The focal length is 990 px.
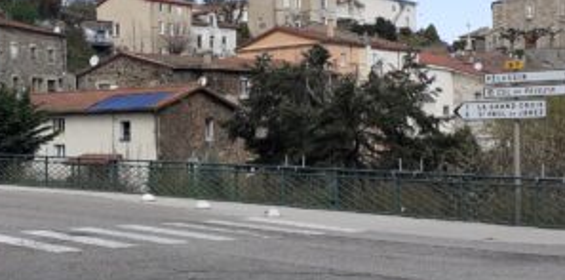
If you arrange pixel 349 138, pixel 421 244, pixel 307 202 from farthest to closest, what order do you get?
pixel 349 138 → pixel 307 202 → pixel 421 244

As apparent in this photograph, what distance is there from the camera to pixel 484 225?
2015 centimetres

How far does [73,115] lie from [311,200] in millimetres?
38153

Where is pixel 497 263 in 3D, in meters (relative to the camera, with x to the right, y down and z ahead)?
(2.83, 1.65, 13.61)

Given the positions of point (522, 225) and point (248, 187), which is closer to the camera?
point (522, 225)

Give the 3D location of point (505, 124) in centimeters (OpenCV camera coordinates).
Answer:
(1112, -76, 5173)

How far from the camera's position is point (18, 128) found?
2012 inches

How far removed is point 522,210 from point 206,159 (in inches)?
1463

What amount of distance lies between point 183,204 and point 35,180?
9.02 m

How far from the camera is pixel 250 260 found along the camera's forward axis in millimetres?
13336

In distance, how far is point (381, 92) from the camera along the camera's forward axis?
3932cm

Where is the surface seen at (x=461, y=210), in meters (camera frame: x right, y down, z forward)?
(3.68, 1.46, 21.16)

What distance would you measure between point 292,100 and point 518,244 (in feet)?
89.6

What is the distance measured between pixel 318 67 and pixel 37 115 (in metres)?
17.5

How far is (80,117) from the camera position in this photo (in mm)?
59195

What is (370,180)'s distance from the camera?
22642mm

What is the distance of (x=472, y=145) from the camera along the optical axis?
43.2 metres

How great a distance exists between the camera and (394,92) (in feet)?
129

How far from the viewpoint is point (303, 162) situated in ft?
134

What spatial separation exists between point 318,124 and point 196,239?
2401 cm

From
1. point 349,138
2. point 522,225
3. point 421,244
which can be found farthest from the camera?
point 349,138

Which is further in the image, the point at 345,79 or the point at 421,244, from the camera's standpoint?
the point at 345,79

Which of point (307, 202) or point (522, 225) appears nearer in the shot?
point (522, 225)
